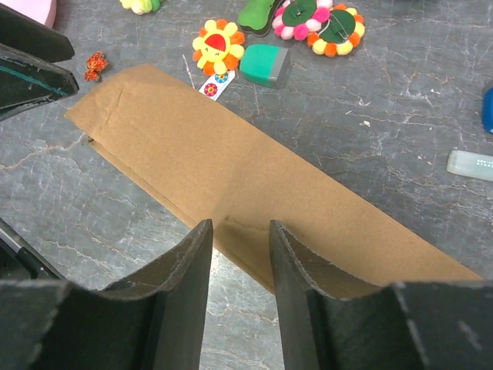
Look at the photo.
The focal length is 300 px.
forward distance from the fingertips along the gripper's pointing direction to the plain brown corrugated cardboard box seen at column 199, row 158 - 4 centimetres
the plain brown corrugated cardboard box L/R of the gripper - left
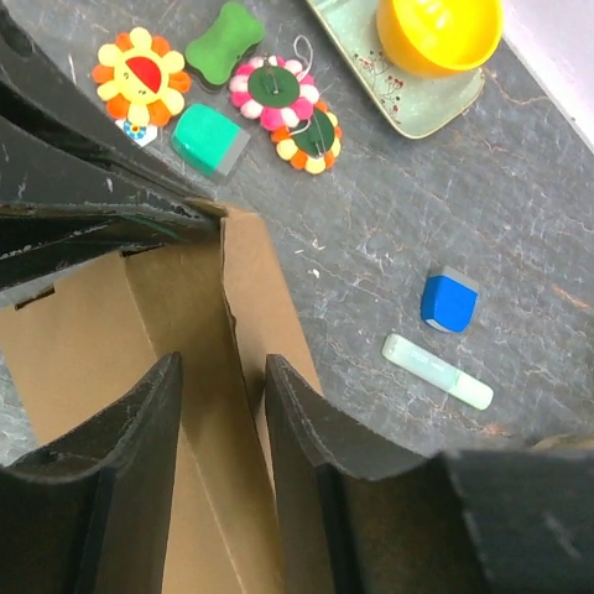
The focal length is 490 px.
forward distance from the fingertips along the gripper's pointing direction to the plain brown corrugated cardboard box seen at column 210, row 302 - 2 centimetres
